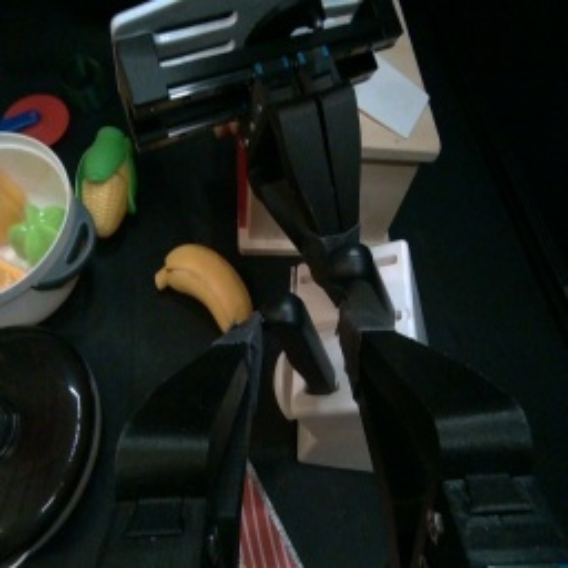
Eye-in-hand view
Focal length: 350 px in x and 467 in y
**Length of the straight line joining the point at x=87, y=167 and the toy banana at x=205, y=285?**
12.6 cm

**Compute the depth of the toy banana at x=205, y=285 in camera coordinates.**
27.5 cm

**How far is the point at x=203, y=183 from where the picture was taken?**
34.5 cm

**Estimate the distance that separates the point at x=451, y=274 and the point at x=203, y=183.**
25.5 cm

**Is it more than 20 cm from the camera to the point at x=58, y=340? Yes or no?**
Yes

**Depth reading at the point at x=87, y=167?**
28.7 cm

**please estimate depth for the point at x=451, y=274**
34.3 cm

